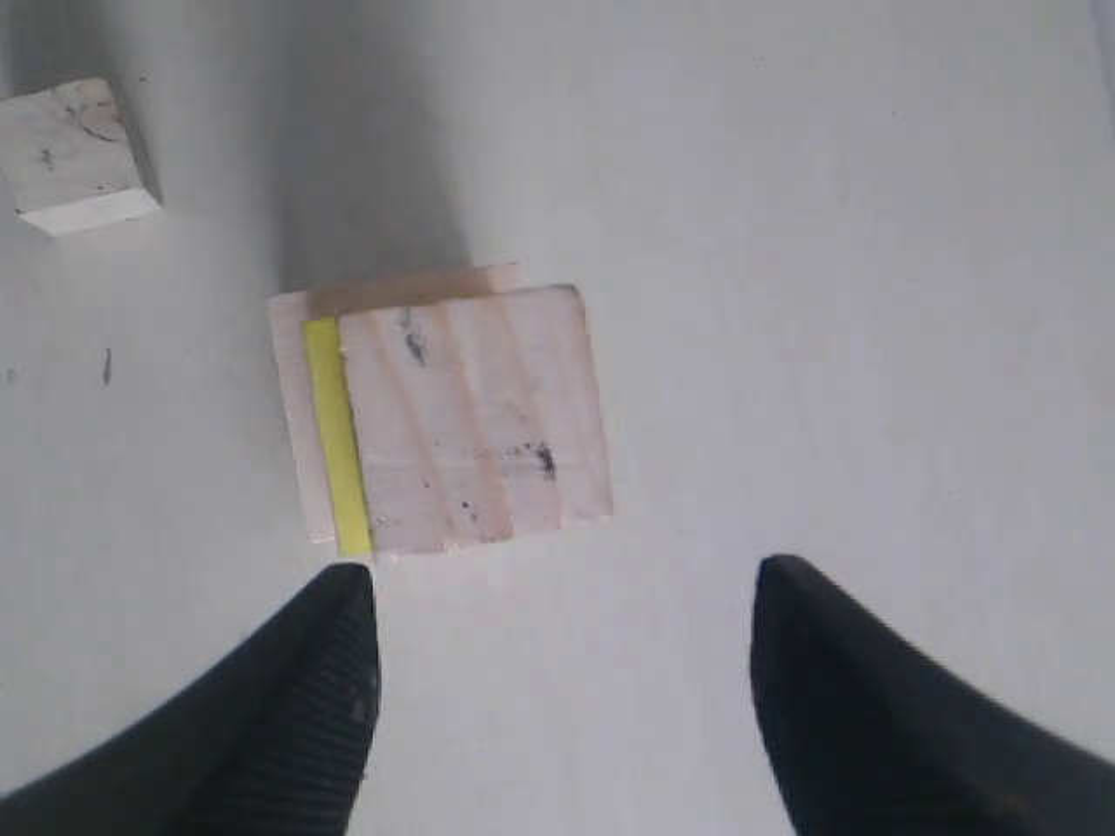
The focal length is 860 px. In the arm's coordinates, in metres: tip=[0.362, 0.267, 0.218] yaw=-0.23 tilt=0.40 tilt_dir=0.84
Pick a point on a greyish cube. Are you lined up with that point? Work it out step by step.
Greyish cube: at (474, 418)
Where the gripper would land: (501, 544)
Offset right in the picture ≈ -0.005 m
Offset up in the picture ≈ 0.027 m
Picture right, in the arm's axes = (cos(yaw), sin(yaw)) = (cos(-0.23), sin(-0.23)) = (0.974, -0.228)
Picture up, in the arm's axes = (-sin(yaw), cos(yaw)) = (0.228, 0.974)
Move = offset right × picture right + offset up × picture up = -0.005 × (0.974, -0.228) + 0.027 × (0.228, 0.974) = (0.001, 0.027) m
Goal = tip + move = (0.362, 0.267) + (0.001, 0.027) = (0.363, 0.294) m
Length of the move = √(0.001² + 0.027²) = 0.027 m
Lined up (within 0.02 m)? 0.027 ≥ 0.02, so no
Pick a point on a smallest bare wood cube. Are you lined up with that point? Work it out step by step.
Smallest bare wood cube: at (72, 154)
Where the gripper would land: (501, 544)
Offset right in the picture ≈ -0.130 m
Offset up in the picture ≈ 0.110 m
Picture right, in the arm's axes = (cos(yaw), sin(yaw)) = (cos(-0.23), sin(-0.23)) = (0.974, -0.228)
Picture up, in the arm's axes = (-sin(yaw), cos(yaw)) = (0.228, 0.974)
Move = offset right × picture right + offset up × picture up = -0.130 × (0.974, -0.228) + 0.110 × (0.228, 0.974) = (-0.102, 0.137) m
Goal = tip + move = (0.362, 0.267) + (-0.102, 0.137) = (0.260, 0.404) m
Length of the move = √((-0.102)² + 0.137²) = 0.171 m
Lined up (within 0.02 m)? 0.171 ≥ 0.02, so no
